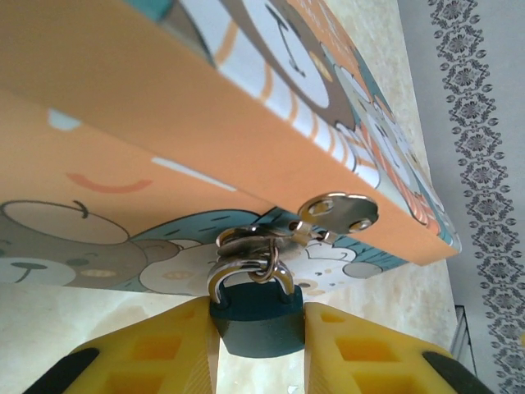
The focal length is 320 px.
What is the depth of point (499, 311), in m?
0.595
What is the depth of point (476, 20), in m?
0.546
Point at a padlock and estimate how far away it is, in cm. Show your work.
Location: (257, 318)
Opposite edges: (210, 310), (302, 303)
Apparent span = sqrt((302 - 210)^2 + (310 - 303)^2) = 92 px
Physical span ≈ 2.4 cm
Depth = focal length * physical span / apparent span = 320 * 2.4 / 92 = 8.3 cm
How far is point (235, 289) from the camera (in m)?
0.086
